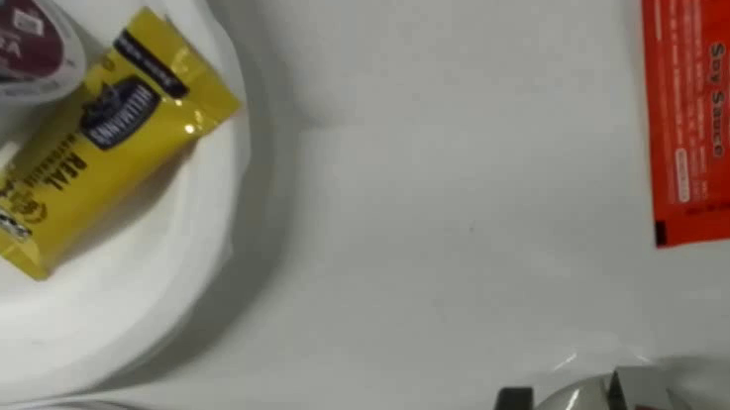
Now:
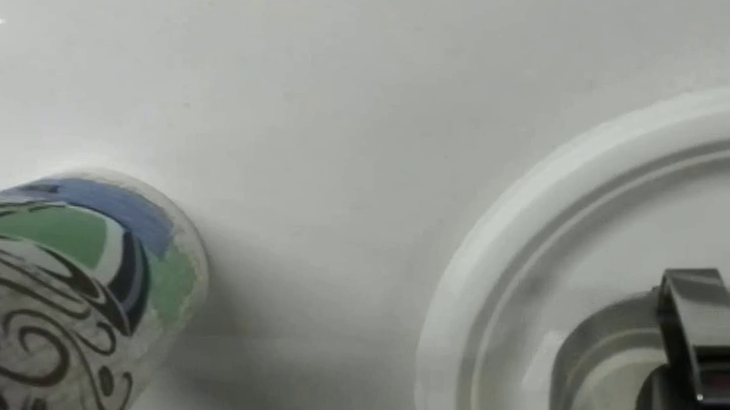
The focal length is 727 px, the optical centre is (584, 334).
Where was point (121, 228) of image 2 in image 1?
out of view
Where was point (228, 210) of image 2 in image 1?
out of view
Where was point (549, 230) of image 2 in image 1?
out of view
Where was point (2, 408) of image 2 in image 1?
out of view
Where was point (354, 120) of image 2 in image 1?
out of view
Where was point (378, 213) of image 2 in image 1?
out of view
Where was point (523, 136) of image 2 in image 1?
out of view
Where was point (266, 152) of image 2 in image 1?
out of view
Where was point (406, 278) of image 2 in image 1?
out of view
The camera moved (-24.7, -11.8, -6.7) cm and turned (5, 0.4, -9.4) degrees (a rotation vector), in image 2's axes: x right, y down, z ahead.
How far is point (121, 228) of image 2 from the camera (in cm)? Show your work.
Same point in image 1: out of view, so can't triangulate
Estimated depth ≈ 21.4 cm
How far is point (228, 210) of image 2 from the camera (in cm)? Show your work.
Same point in image 1: out of view, so can't triangulate
Estimated depth ≈ 23.9 cm
